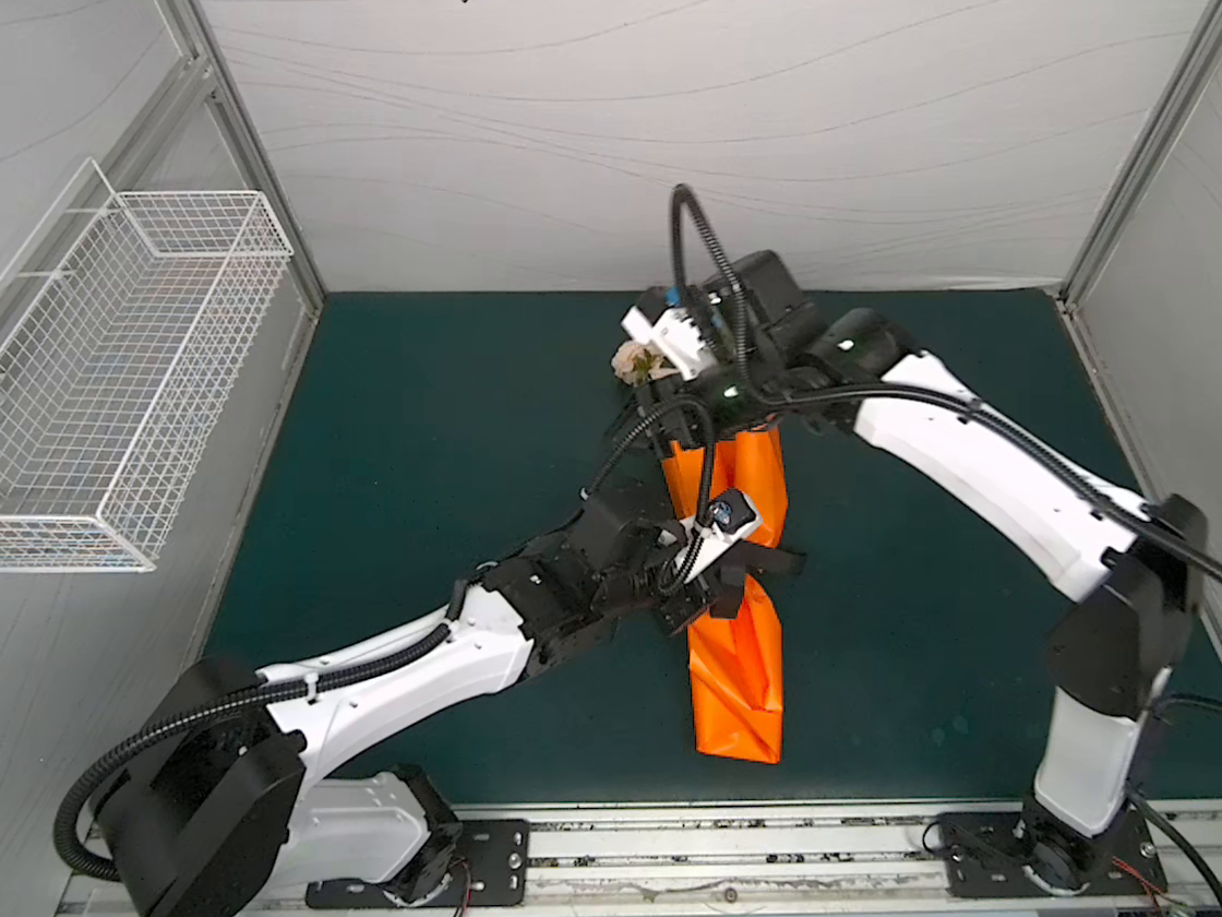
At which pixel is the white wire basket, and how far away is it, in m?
(70, 421), 0.696 m
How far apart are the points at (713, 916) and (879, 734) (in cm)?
23.8
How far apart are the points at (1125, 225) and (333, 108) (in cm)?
109.5
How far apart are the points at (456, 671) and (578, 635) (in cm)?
10.8
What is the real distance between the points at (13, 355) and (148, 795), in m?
0.412
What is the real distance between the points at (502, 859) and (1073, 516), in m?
0.609
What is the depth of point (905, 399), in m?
0.540
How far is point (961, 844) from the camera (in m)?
0.759
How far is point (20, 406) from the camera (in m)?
0.656
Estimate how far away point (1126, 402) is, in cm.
117.2
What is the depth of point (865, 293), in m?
1.242
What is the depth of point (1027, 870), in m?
0.746
